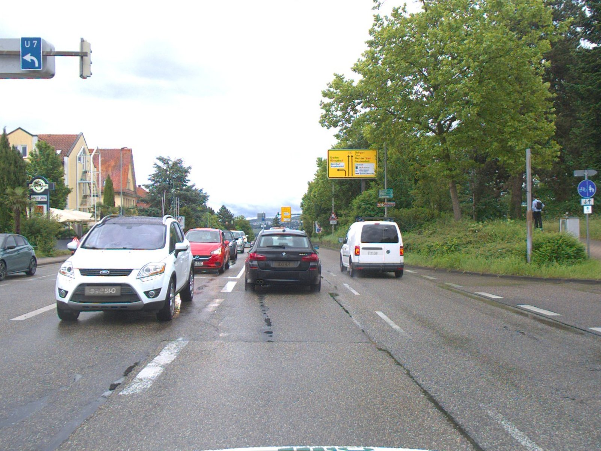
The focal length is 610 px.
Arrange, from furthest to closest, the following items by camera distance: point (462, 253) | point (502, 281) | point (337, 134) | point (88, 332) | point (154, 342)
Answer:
point (337, 134)
point (462, 253)
point (502, 281)
point (88, 332)
point (154, 342)

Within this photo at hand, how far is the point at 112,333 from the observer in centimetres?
881

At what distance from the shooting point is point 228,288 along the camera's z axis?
15.3m

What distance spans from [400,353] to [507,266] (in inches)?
584

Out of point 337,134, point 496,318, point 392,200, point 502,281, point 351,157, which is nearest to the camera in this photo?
point 496,318

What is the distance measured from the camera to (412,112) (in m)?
28.6

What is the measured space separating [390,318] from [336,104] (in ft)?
72.3

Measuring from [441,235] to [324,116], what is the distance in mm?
8960

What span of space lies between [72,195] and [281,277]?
69833 mm

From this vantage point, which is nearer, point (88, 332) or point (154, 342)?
point (154, 342)

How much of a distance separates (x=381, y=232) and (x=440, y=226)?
1045cm

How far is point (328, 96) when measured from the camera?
31.5 metres

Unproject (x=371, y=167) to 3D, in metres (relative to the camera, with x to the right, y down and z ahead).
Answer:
(5.06, -3.97, 43.38)

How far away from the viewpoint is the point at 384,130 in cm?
2951

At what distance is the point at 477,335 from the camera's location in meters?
8.71

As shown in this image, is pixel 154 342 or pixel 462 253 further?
pixel 462 253

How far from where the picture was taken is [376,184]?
126 ft

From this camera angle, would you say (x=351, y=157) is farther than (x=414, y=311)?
Yes

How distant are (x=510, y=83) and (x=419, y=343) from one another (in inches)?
824

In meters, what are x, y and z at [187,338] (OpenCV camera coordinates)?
(-1.56, 1.48, 8.34)

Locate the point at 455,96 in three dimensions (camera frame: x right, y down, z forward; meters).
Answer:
(6.62, -5.25, 25.90)

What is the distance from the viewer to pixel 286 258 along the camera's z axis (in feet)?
44.2

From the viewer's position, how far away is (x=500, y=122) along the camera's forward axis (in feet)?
92.3
